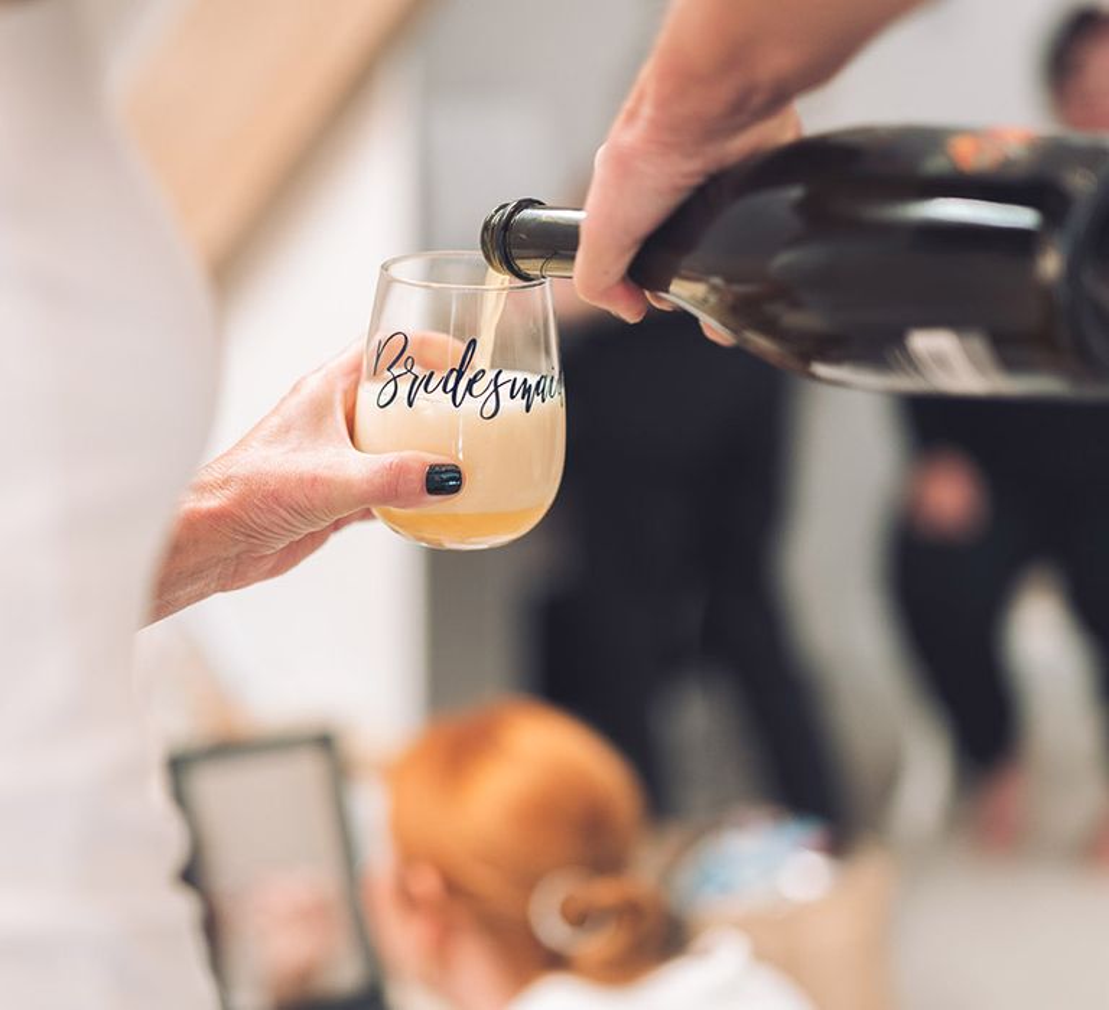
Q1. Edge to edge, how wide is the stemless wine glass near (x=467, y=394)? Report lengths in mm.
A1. 80 millimetres or so.

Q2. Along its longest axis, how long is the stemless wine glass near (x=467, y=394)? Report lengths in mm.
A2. I'd guess 115 millimetres.

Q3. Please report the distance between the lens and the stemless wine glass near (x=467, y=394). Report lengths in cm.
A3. The stemless wine glass near (x=467, y=394) sits about 97.9 centimetres away.

